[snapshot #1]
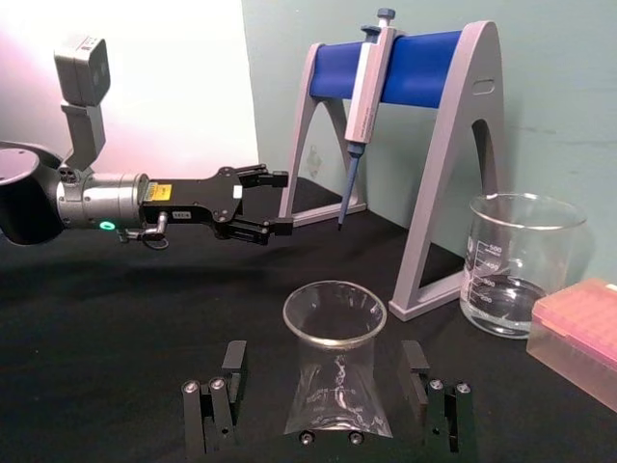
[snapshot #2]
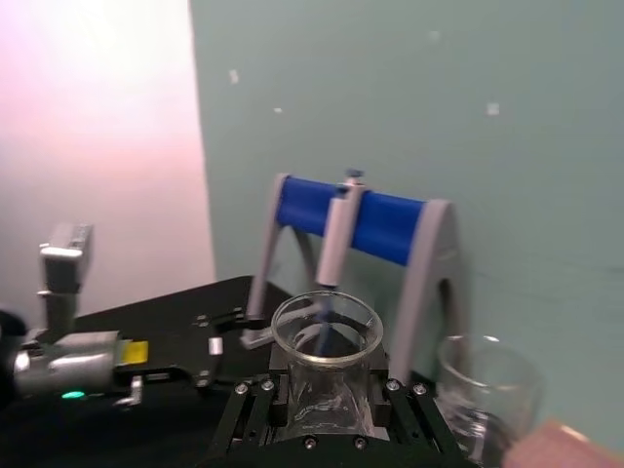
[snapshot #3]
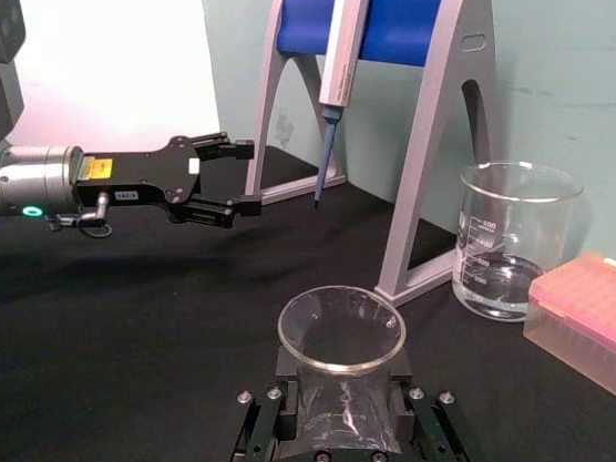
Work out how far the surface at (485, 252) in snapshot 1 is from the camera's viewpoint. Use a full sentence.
The distance between the lens and the surface at (485, 252) in snapshot 1 is 34 centimeters.
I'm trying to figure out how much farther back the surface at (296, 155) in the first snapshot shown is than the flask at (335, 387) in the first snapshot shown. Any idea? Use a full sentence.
Relative to the camera, the surface at (296, 155) in the first snapshot shown is deeper than the flask at (335, 387) in the first snapshot shown by 42 centimeters.
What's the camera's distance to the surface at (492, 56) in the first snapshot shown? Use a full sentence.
The camera sees the surface at (492, 56) in the first snapshot shown at a depth of 32 centimeters.
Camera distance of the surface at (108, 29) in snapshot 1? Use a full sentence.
Looking through the camera, the surface at (108, 29) in snapshot 1 is about 89 centimeters away.
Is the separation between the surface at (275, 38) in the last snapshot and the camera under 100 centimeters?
yes
